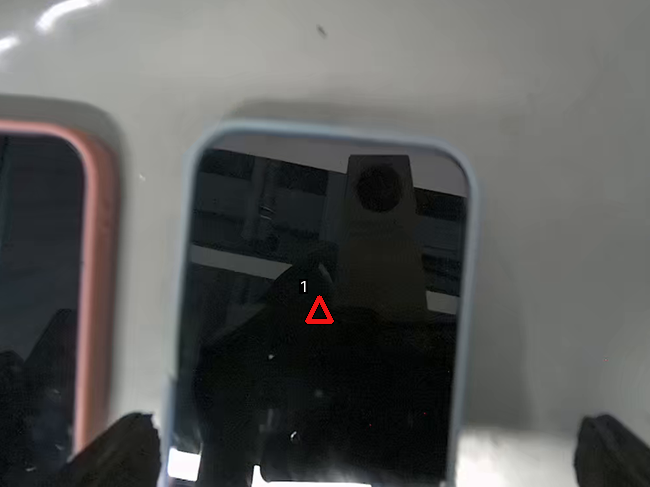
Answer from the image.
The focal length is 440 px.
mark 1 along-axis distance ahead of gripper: 27 millimeters.
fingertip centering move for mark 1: Left: 16 millimeters, then up: 10 millimeters.
